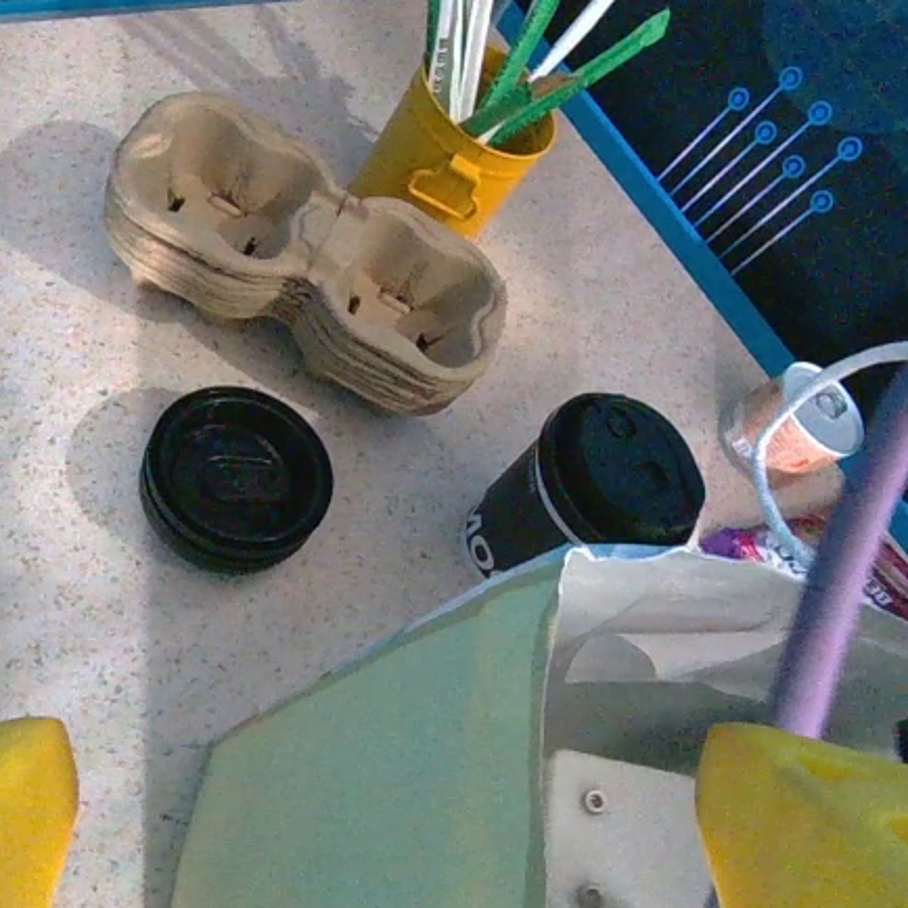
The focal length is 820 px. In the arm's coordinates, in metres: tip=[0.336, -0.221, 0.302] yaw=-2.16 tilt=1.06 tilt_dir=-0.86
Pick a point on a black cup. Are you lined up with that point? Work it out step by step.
Black cup: at (611, 473)
Spot straight below the gripper: (72, 883)
Offset right in the image ≈ 0.191 m
Offset up in the image ≈ 0.167 m
Image right, in the arm's axes = (cos(yaw), sin(yaw)) = (cos(-2.16), sin(-2.16)) = (-0.556, -0.831)
Image up, in the arm's axes = (-sin(yaw), cos(yaw)) = (0.831, -0.556)
Move = offset right · image right + offset up · image up = 0.191 · (-0.556, -0.831) + 0.167 · (0.831, -0.556) = (0.033, -0.252) m
Goal = tip + move = (0.336, -0.221) + (0.033, -0.252) = (0.369, -0.473) m
Distance to move = √(0.033² + (-0.252)²) = 0.254 m
Lined up (within 0.02 m)? 0.254 ≥ 0.02, so no
